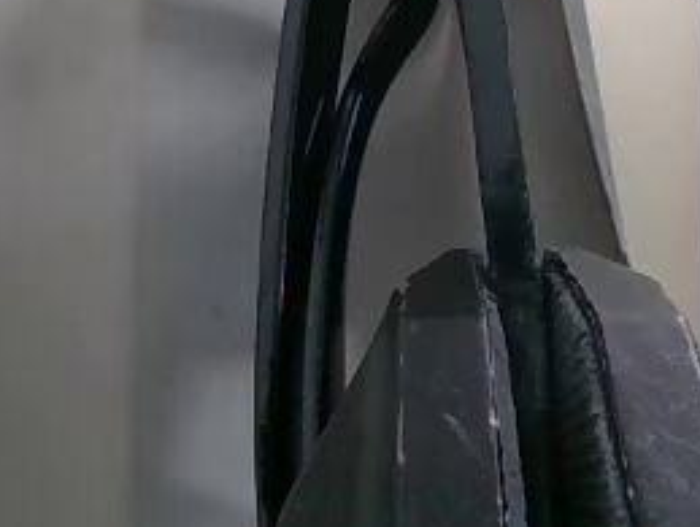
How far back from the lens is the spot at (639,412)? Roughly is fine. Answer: approx. 7 centimetres
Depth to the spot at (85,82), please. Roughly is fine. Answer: approx. 14 centimetres
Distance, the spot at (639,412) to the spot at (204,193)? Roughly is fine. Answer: approx. 8 centimetres
